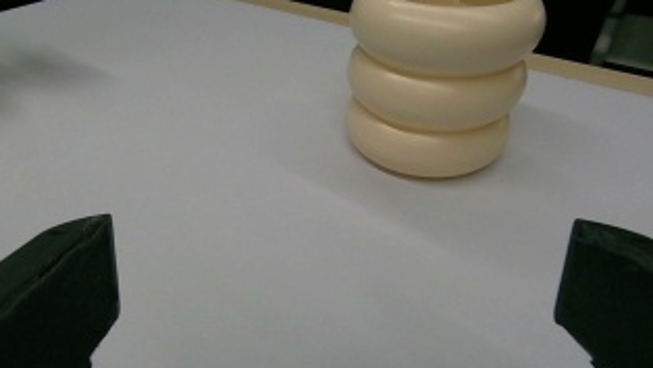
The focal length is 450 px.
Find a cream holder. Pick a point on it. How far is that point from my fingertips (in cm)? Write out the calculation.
Where the fingertips would meet: pixel (326, 221), depth ≈ 11.2 cm
Cream holder: pixel (446, 69), depth ≈ 22.5 cm
Ahead = object depth − fingertip depth = 22.5 − 11.2 = 11.3 cm
Right of the fingertips ≈ 6.9 cm
Down from the fingertips ≈ -6.9 cm
Straight-line distance = √(ahead² + right² + down²) = √(11.3² + 6.9² + (-6.9)²) = 14.9 cm
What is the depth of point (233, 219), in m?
0.250
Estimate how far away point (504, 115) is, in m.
0.251
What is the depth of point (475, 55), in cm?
21.9
